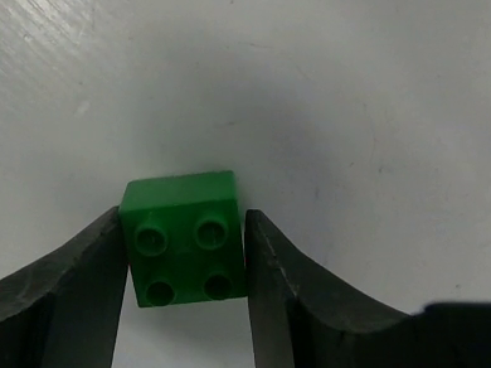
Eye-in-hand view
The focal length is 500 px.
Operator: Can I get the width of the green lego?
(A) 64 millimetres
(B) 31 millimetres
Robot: (B) 31 millimetres
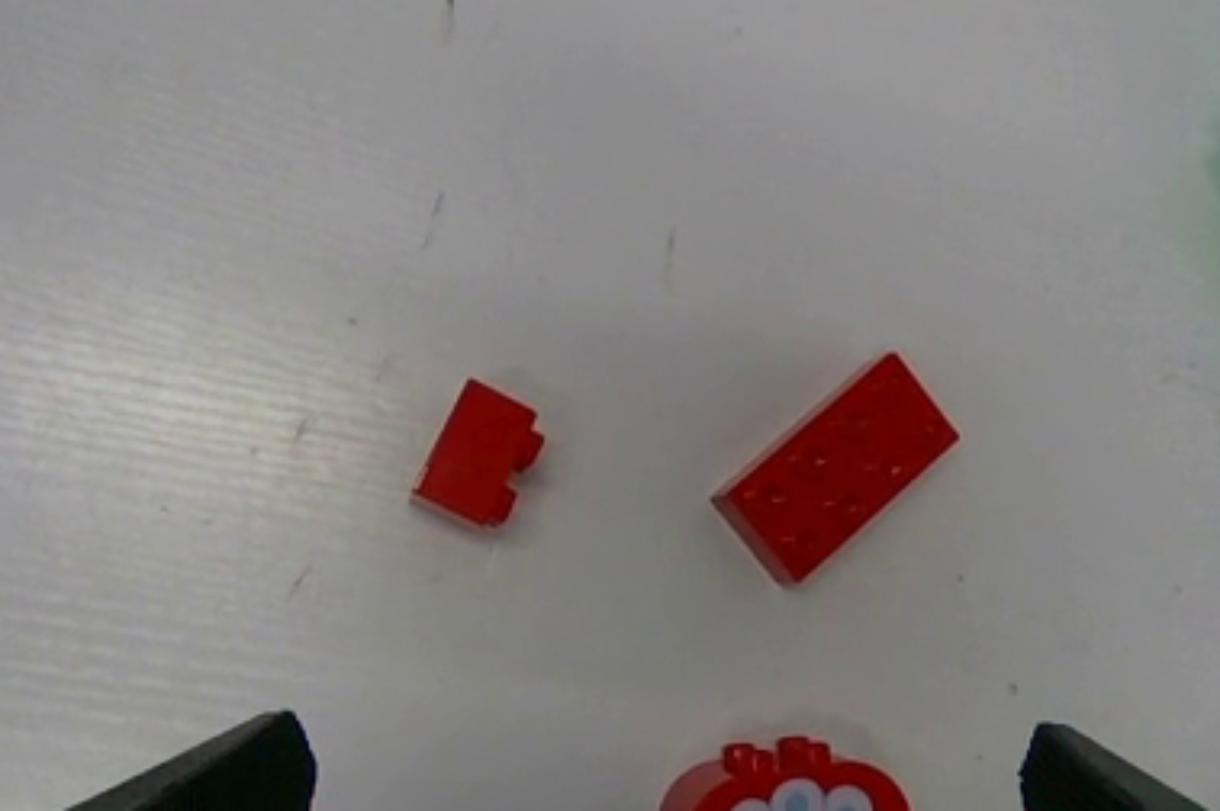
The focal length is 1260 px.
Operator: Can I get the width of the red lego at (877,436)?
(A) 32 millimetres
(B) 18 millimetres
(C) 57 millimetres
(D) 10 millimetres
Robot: (A) 32 millimetres
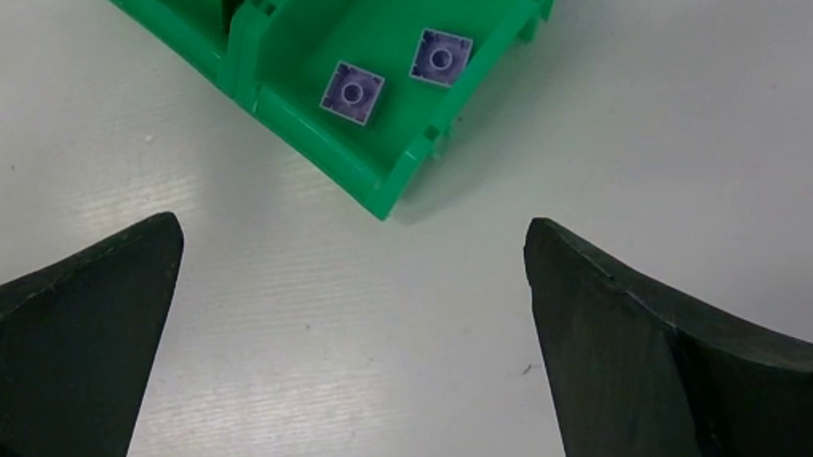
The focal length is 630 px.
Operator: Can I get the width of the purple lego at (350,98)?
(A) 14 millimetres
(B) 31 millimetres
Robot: (B) 31 millimetres
